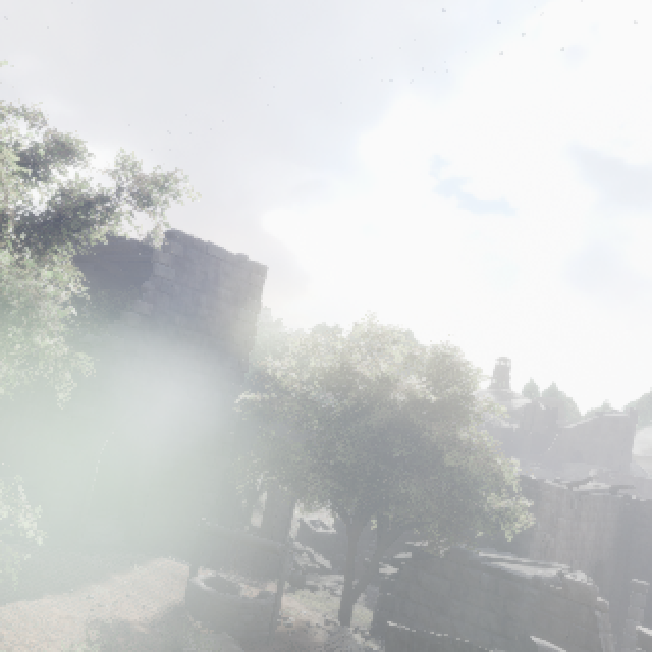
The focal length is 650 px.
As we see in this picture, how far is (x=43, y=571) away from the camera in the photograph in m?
12.5

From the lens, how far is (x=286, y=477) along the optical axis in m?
16.0

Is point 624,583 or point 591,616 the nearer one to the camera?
point 591,616

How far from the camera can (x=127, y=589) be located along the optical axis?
13.3m

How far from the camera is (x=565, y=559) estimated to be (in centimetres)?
2794

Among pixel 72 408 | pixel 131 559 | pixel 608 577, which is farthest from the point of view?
pixel 608 577

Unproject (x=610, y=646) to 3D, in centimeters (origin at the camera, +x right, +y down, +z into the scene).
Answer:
(566, 664, 1402)

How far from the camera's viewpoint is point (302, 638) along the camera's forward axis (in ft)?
46.3

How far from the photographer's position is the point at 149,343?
19144 mm

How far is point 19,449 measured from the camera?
19.0 meters

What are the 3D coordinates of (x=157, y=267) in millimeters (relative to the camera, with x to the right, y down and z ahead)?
(-5187, -1679, 19213)

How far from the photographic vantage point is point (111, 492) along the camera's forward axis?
24.3 metres

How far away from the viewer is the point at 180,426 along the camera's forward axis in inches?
789

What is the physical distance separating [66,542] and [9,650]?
8.61 meters

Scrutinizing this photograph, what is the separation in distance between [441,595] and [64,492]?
10.3 meters

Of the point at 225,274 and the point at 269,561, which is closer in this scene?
the point at 225,274

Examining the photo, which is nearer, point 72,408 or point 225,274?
point 72,408

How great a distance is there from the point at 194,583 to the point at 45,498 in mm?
6298

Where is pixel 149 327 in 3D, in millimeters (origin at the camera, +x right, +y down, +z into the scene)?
(-5435, 99, 19126)

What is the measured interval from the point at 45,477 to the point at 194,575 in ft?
20.2

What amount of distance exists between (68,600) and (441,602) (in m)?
8.99

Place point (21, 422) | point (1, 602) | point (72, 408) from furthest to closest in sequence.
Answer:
point (21, 422)
point (72, 408)
point (1, 602)

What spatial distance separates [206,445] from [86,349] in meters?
5.37
